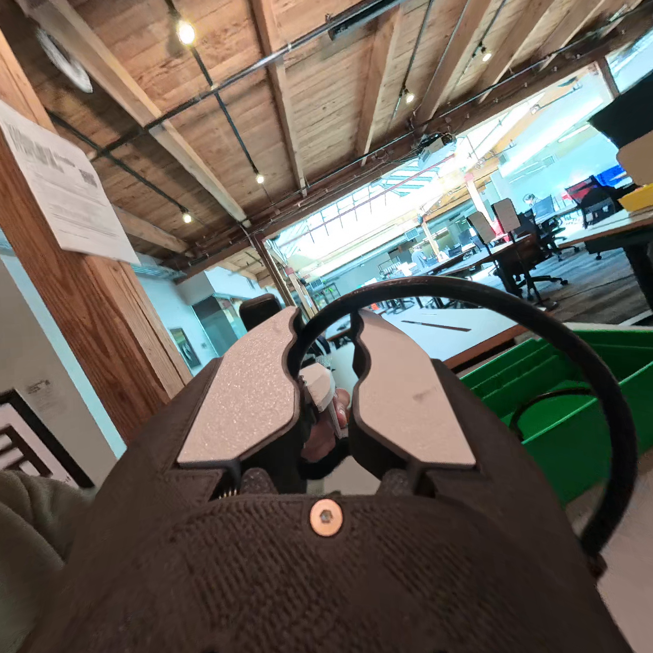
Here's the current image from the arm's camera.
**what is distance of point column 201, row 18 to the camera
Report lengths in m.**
around 2.091 meters

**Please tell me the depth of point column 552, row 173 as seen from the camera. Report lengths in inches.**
around 190.4 inches

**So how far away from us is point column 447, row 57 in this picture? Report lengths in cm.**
around 373.9 centimeters

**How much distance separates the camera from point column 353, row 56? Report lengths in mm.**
around 3072 millimeters

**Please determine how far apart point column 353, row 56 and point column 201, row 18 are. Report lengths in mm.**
around 1733 millimeters

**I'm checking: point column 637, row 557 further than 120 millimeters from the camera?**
yes

